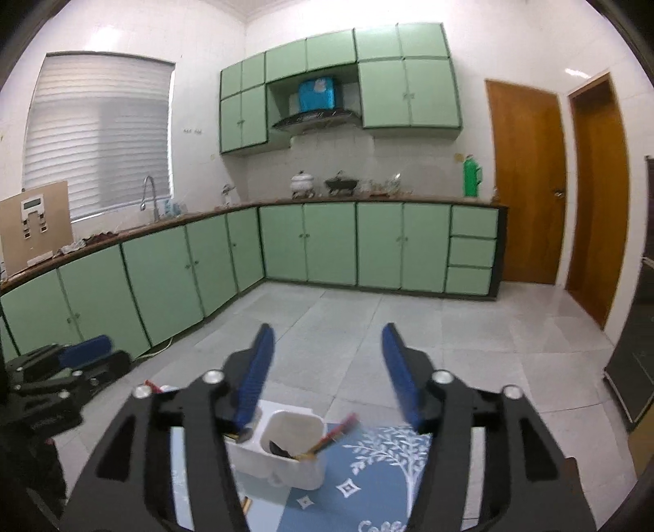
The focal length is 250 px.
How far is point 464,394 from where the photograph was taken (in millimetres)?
64

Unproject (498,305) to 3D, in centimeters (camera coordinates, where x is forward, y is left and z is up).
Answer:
(165.9, -137.0, -30.6)

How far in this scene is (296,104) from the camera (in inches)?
90.94

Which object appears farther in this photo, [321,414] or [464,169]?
[464,169]

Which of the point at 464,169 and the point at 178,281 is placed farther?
the point at 464,169

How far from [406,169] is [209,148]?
200.0 cm

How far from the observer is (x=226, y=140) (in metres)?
2.257

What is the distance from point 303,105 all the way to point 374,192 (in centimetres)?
111.2

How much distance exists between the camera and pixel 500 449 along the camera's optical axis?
4.6 cm

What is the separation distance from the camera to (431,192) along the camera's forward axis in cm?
214.5

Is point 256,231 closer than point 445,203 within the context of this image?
No

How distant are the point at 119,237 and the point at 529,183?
10.639ft

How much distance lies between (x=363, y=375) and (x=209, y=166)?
238.0cm

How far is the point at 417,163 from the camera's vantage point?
2.105m

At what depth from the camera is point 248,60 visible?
1.854 m

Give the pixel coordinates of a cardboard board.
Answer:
(34, 225)

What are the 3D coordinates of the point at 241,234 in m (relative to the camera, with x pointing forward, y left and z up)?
(2.075, 0.752, 0.288)

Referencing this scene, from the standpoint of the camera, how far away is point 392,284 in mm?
2015
